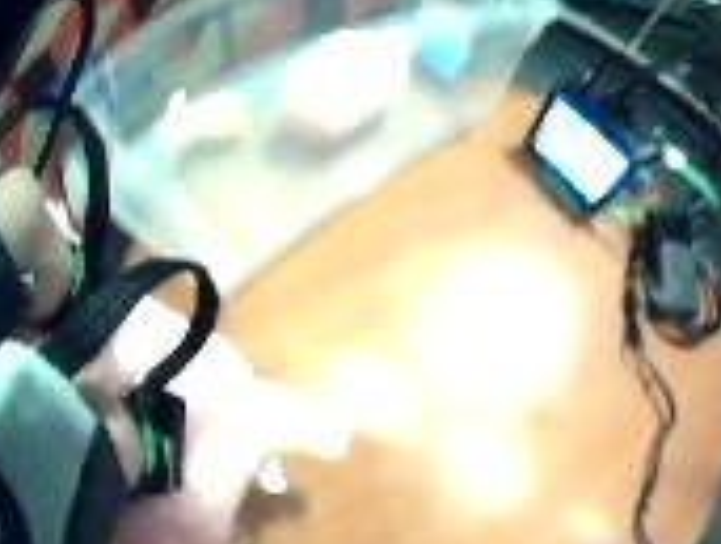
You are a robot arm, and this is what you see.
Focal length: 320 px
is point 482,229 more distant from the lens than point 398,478 Yes.
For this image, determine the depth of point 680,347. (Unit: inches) Roughly 9.4 in.
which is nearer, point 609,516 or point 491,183 Point 609,516.
